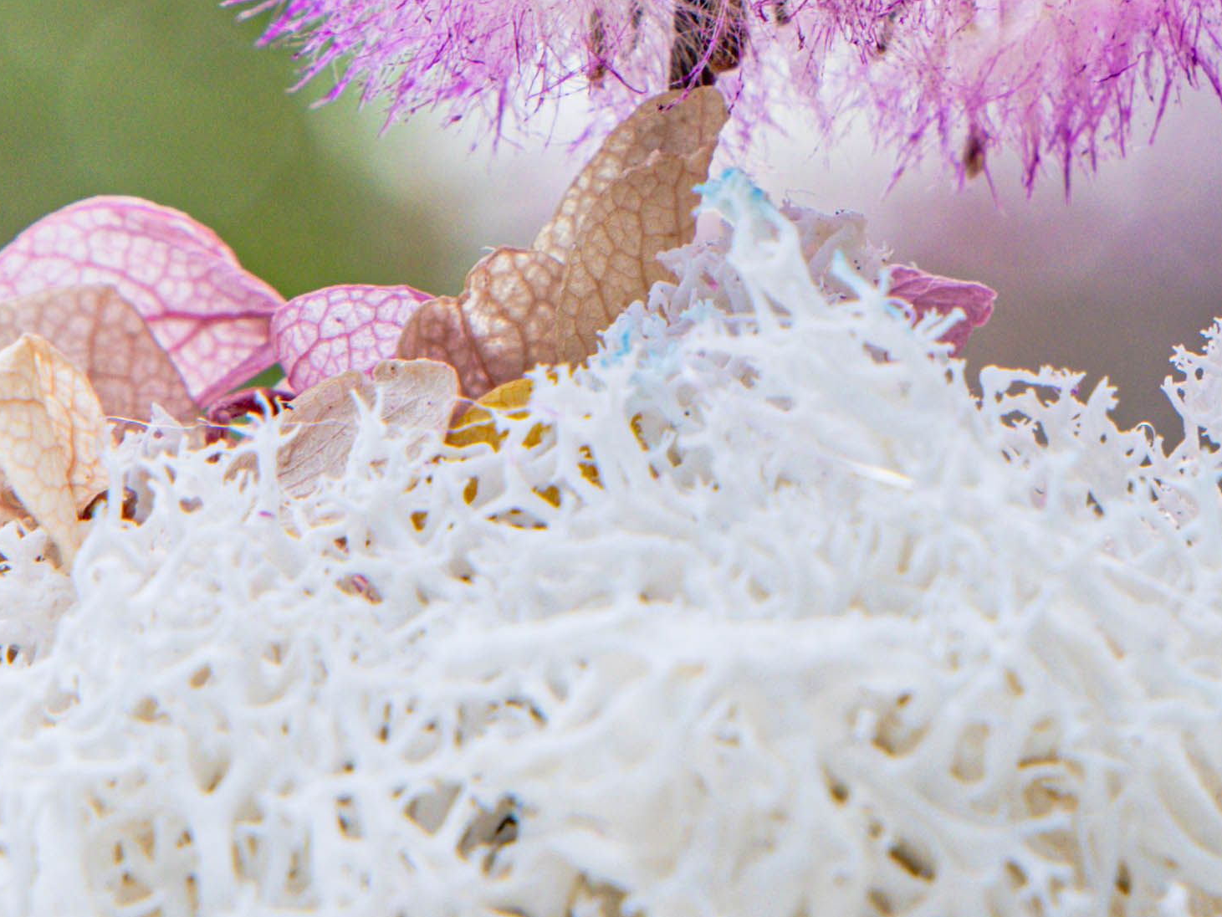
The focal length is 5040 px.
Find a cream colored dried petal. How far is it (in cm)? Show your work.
Location: (597, 238)
Opposite edges: (490, 376), (718, 98)
Size in pixels = sqrt((718 - 490)**2 + (376 - 98)**2) = 360 px
True size ~ 1.1 cm
Depth = focal length * true size / size in pixels = 5040 * 1.1 / 360 = 15.4 cm
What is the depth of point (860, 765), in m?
0.133
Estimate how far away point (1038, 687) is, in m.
0.136
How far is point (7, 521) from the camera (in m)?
0.152
